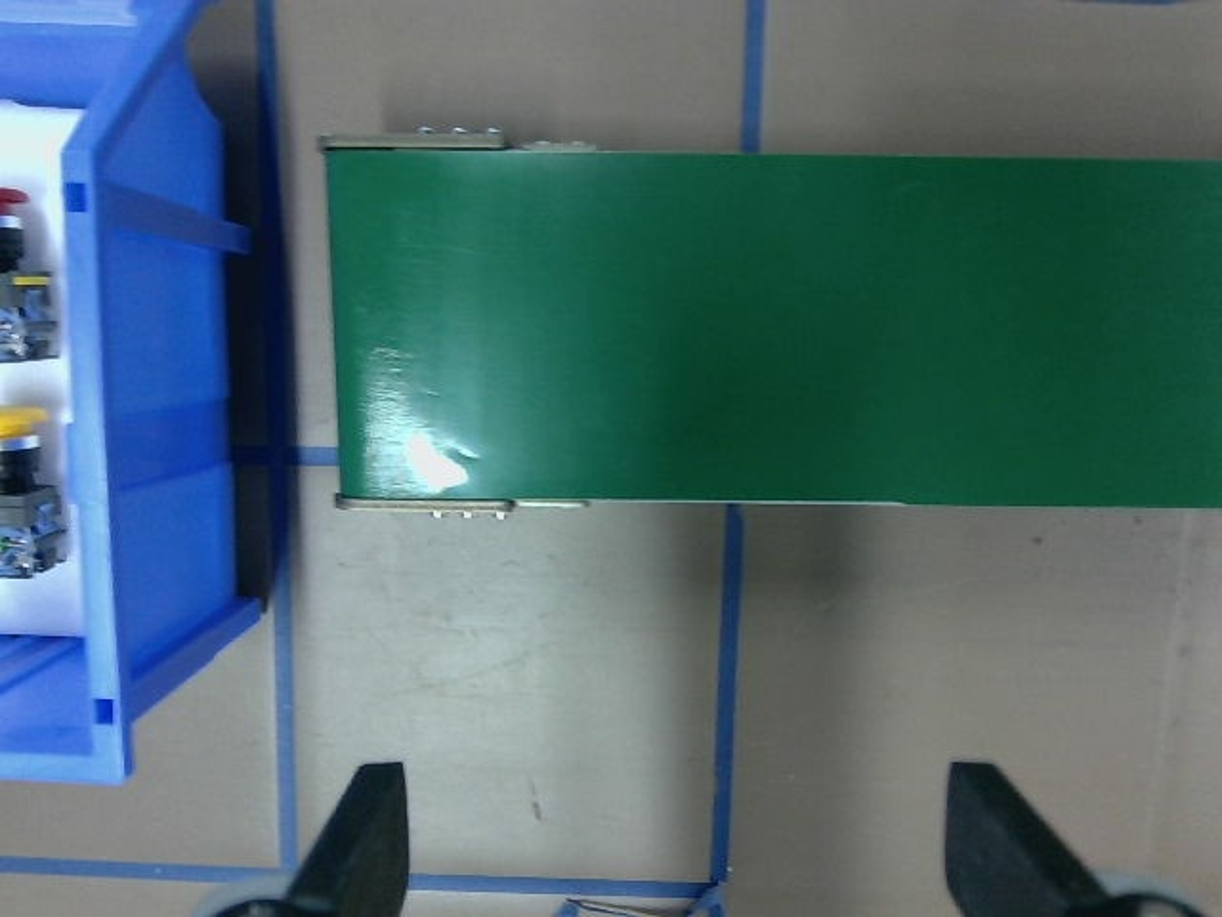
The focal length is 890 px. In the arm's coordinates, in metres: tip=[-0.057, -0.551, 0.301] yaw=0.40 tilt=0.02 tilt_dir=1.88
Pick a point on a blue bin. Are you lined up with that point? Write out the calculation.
Blue bin: pixel (146, 234)
Where the gripper would land: (643, 519)
Gap right in the image ≈ -0.198 m
Gap up in the image ≈ 0.135 m
Image right, in the arm's axes = (cos(yaw), sin(yaw)) = (cos(0.40), sin(0.40)) = (0.921, 0.389)
Image up, in the arm's axes = (-sin(yaw), cos(yaw)) = (-0.389, 0.921)
Move = gap right × image right + gap up × image up = -0.198 × (0.921, 0.389) + 0.135 × (-0.389, 0.921) = (-0.235, 0.047) m
New position = tip + move = (-0.057, -0.551) + (-0.235, 0.047) = (-0.292, -0.504) m
Length of the move = √((-0.235)² + 0.047²) = 0.240 m
Lined up (within 0.02 m)? 0.240 ≥ 0.02, so no
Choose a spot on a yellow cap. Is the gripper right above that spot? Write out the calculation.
Yellow cap: pixel (20, 421)
Where the gripper would land: (643, 519)
Gap right in the image ≈ -0.287 m
Gap up in the image ≈ 0.061 m
Image right, in the arm's axes = (cos(yaw), sin(yaw)) = (cos(0.40), sin(0.40)) = (0.921, 0.389)
Image up, in the arm's axes = (-sin(yaw), cos(yaw)) = (-0.389, 0.921)
Move = gap right × image right + gap up × image up = -0.287 × (0.921, 0.389) + 0.061 × (-0.389, 0.921) = (-0.288, -0.055) m
New position = tip + move = (-0.057, -0.551) + (-0.288, -0.055) = (-0.345, -0.606) m
Length of the move = √((-0.288)² + (-0.055)²) = 0.293 m
Lined up (within 0.02 m)? 0.293 ≥ 0.02, so no
